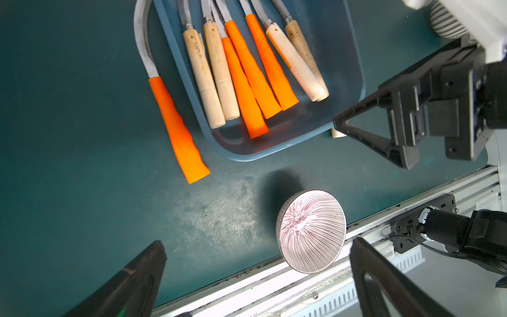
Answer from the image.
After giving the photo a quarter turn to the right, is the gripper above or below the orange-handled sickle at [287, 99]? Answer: above
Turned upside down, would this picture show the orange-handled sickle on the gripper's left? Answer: yes
